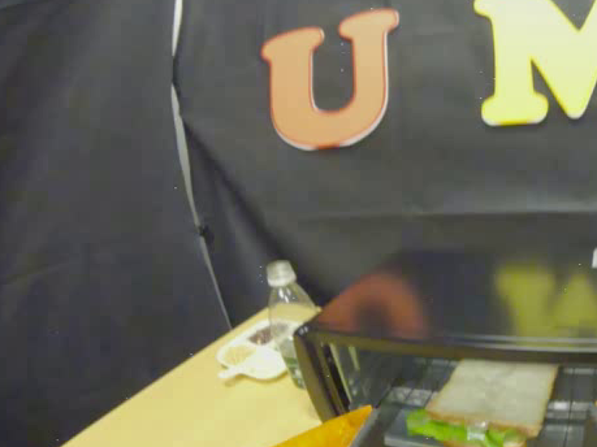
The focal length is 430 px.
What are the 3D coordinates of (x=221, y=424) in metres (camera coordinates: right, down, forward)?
(-0.136, 0.307, 0.529)

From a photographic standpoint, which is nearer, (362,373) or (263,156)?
(362,373)

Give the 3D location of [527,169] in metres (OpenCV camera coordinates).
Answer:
(0.375, -0.110, 0.617)

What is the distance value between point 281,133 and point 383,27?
33.0 centimetres

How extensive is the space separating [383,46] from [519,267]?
22.05 inches

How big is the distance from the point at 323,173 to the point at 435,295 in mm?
537

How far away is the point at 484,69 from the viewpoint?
2.069ft

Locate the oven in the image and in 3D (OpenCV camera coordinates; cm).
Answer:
[531, 347], at (15.3, 9.8, 23.8)

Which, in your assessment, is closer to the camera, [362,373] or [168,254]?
[362,373]

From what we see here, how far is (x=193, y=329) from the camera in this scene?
1103 mm

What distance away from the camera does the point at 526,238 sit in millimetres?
633

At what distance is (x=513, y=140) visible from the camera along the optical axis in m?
0.625

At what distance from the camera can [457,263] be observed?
46.1 cm

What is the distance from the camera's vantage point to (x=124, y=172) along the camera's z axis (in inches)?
39.70

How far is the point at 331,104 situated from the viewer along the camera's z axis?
823 mm

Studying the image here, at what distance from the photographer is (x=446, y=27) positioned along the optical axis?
0.652 m

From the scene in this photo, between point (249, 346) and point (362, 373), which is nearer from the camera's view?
point (362, 373)

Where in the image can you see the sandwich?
[484,406]

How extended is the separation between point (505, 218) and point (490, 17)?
1.386 feet
